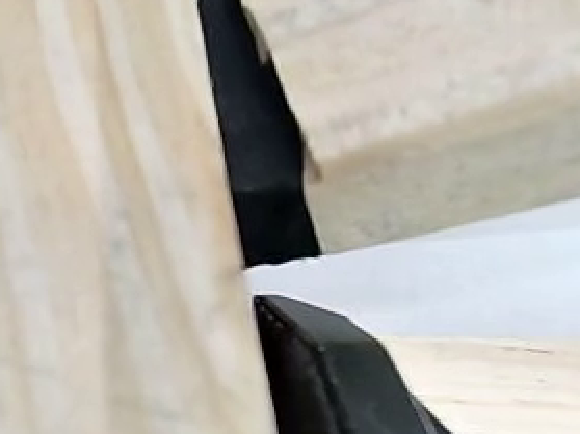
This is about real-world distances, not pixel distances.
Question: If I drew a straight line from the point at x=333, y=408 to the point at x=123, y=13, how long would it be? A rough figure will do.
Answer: 2 in.

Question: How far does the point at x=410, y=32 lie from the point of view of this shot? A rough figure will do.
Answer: 3 in.

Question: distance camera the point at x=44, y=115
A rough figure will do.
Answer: 2 in.

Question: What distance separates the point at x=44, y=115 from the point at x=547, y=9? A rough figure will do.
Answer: 2 in.

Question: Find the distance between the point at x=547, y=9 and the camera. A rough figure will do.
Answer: 3 in.

